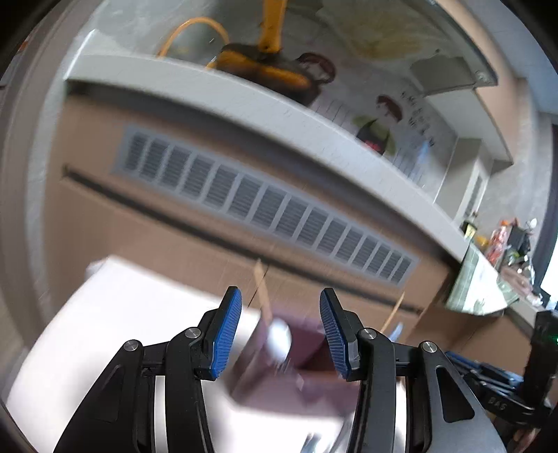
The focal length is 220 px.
Is point 432,158 more distant from the camera than 200 cm? Write 1 for yes and 0 for no.
0
Camera-to-point 270,231 range in centimeters?
Looking through the camera, point 270,231 is about 32.3 cm away.
How far does point 219,354 lie from the point of view of this shot in centimeters?
From the viewpoint of this photo, point 219,354 is 7.2 cm away.
How far is point 229,61 from where the picture was taken in centimeters?
The range from the camera to point 229,61 is 36.4 cm.
Verify: point 141,219 has smaller depth from the camera than point 240,418. Write 1 for yes and 0 for no.
0
